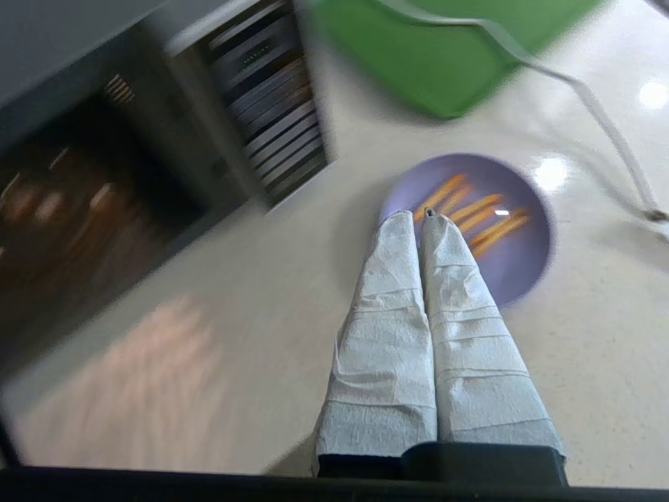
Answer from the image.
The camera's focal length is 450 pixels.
| point (x=590, y=72) depth estimate | 575 mm |
| straight-line distance point (x=642, y=438) to point (x=582, y=395) | 71 mm |
| sensor-to-point (x=642, y=438) distance | 432 mm |
| sensor-to-point (x=426, y=190) distance | 533 mm |
| camera proximity point (x=307, y=411) vs point (x=94, y=45) | Point (x=94, y=45) |
